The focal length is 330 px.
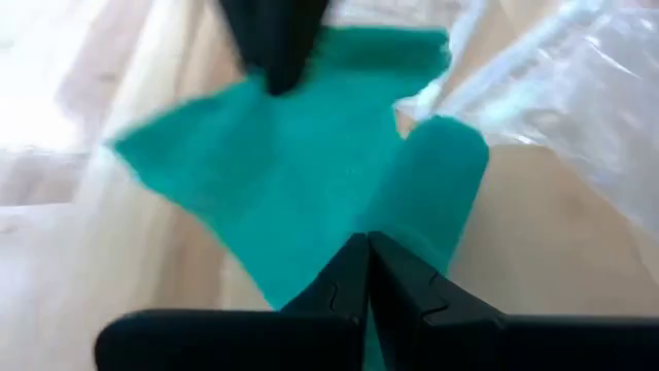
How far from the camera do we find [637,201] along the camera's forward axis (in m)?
0.162

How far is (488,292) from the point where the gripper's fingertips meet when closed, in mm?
73

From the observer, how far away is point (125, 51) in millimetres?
251

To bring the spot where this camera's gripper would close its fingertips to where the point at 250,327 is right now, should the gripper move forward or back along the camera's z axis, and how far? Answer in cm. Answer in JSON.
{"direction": "back", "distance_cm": 7.6}

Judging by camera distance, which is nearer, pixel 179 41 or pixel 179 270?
pixel 179 270

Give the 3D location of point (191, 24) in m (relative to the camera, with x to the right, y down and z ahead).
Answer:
(-0.113, -0.131, 0.265)

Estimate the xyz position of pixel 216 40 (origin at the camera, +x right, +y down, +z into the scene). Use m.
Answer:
(-0.087, -0.111, 0.250)

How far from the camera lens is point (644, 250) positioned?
0.492ft

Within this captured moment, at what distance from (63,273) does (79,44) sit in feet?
0.641

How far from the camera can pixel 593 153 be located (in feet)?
0.585

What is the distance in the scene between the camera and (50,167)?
0.640 feet

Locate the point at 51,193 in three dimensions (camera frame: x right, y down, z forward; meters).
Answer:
(-0.157, 0.003, 0.185)

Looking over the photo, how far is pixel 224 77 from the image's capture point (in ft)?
0.746

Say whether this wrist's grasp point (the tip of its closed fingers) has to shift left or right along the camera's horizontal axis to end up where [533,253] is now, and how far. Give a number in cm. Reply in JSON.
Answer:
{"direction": "right", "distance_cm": 8.3}

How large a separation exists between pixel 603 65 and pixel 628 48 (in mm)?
27

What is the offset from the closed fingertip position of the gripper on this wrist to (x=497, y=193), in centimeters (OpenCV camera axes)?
(7.5, -1.7, 6.0)

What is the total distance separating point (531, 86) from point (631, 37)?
0.090 meters

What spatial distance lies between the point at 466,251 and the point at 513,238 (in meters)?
0.024

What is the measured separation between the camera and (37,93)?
0.231 metres

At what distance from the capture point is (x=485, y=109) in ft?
0.643

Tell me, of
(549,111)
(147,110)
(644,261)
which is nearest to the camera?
(644,261)

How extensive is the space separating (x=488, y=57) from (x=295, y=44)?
0.619 ft

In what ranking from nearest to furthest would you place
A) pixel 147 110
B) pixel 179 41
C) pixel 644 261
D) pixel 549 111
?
pixel 644 261 < pixel 549 111 < pixel 147 110 < pixel 179 41

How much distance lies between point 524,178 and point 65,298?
232 millimetres

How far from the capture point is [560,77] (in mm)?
206

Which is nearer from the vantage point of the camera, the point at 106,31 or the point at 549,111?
the point at 549,111

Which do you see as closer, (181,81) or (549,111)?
(549,111)
